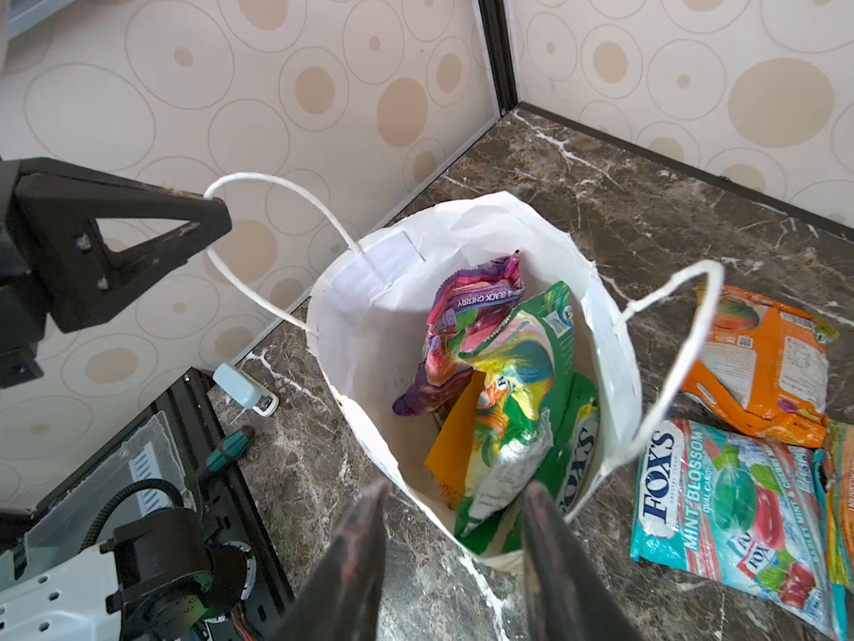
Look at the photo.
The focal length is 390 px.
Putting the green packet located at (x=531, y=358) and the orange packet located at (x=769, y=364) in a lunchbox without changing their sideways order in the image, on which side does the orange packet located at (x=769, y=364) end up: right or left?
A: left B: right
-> B
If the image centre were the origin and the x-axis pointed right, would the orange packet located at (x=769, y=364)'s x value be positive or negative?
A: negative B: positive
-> B
